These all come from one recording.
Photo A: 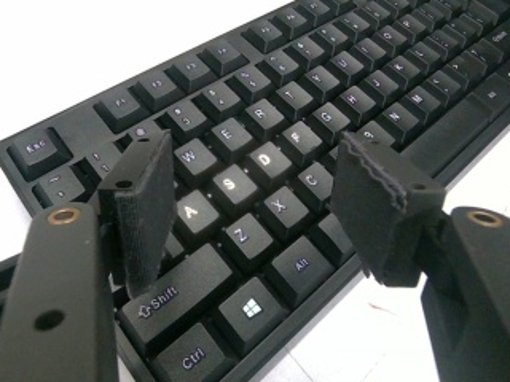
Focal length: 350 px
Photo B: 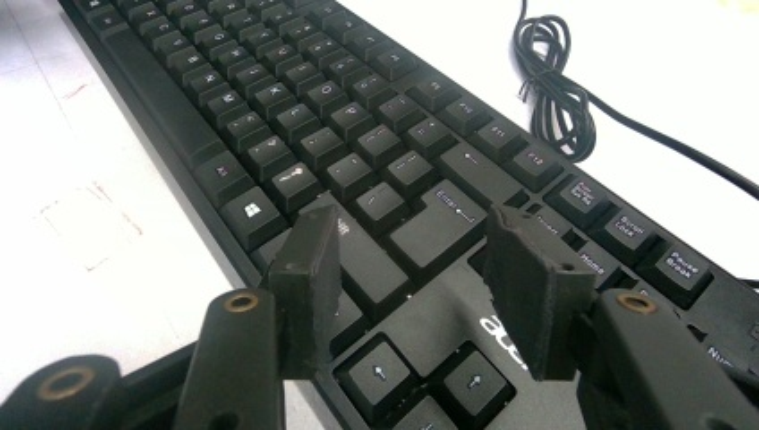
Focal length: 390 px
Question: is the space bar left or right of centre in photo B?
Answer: left

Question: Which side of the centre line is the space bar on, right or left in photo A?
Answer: right

